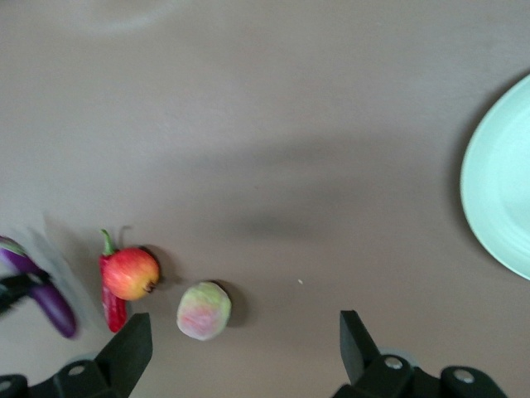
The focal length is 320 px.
| sideways and up-down end effector shift to the green plate at (495, 167) | right: 23.8cm; up: 7.4cm |
| end effector lateral offset to the round red apple at (131, 273) | left: 18.6cm |
| the round red apple at (131, 273) observed depth | 46.8cm |
